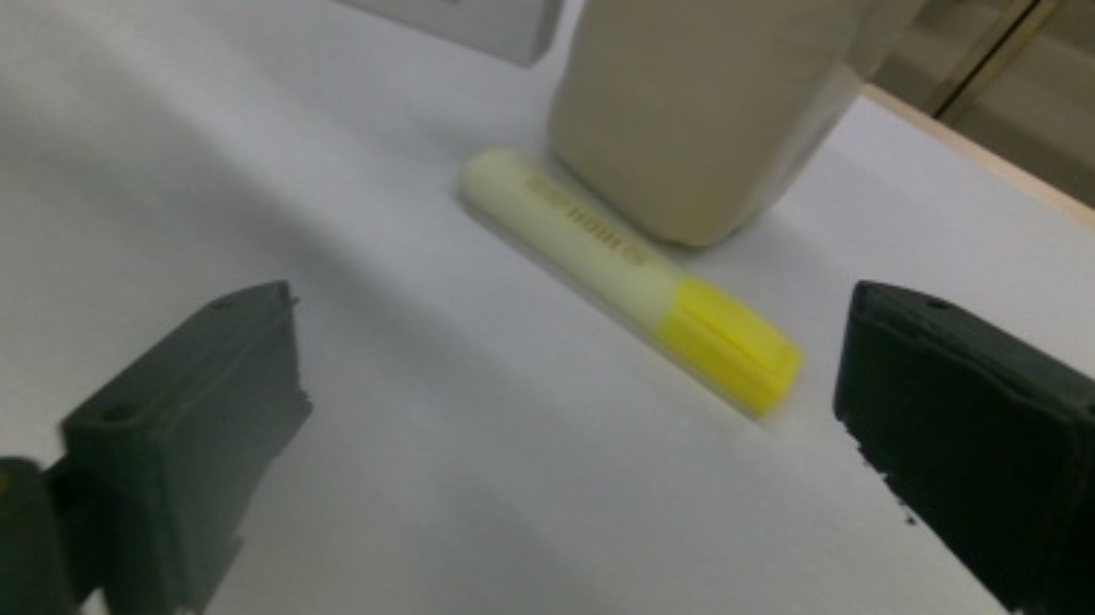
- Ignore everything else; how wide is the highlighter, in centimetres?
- about 2.5 cm
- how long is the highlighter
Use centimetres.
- about 11.9 cm
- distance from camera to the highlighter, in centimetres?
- about 19.0 cm
